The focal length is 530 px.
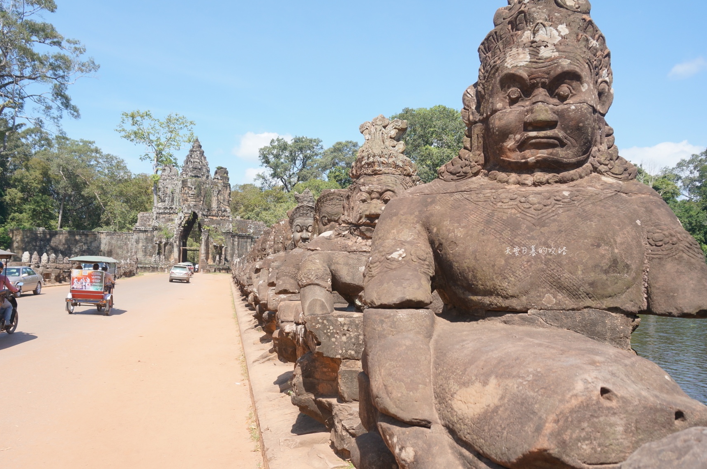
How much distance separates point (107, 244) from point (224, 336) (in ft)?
113

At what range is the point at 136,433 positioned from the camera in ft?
16.5

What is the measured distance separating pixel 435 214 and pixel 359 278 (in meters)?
2.13

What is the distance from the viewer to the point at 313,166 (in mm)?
57868

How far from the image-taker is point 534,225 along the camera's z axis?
226cm

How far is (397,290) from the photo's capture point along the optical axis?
7.05ft

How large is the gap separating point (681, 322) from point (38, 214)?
45.9 meters

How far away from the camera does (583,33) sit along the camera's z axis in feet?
8.15

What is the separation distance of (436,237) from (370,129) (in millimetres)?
3126

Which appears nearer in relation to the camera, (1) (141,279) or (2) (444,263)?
(2) (444,263)

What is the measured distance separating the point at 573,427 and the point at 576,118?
4.58 feet

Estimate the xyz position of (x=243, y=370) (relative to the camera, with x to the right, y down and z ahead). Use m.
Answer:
(-1.71, 2.12, 8.22)

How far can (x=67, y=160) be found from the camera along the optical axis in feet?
154

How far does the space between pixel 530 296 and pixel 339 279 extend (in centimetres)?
242

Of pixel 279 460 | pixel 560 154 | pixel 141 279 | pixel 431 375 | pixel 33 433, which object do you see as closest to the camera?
pixel 431 375

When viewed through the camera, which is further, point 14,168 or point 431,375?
point 14,168

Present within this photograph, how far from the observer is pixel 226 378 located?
7675mm

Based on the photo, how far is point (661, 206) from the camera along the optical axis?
2333mm

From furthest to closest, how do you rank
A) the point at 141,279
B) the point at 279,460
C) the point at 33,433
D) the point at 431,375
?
the point at 141,279 → the point at 33,433 → the point at 279,460 → the point at 431,375

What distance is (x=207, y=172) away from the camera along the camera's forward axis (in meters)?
44.9

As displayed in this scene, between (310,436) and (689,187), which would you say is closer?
(310,436)

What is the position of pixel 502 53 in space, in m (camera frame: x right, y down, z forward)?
(0.68, -0.84, 2.51)

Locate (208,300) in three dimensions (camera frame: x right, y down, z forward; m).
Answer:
(-5.59, 2.52, 20.27)
